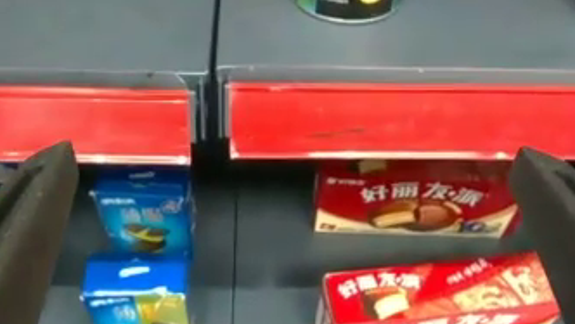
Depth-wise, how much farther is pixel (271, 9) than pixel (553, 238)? Approximately 232 mm.
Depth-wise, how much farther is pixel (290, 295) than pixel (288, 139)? Approximately 339 mm.
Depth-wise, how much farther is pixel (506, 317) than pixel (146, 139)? Approximately 252 mm.
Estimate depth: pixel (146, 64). Approximately 304 mm.
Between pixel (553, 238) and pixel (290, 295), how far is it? Approximately 559 mm.
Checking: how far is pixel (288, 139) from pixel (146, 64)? Approximately 86 mm.
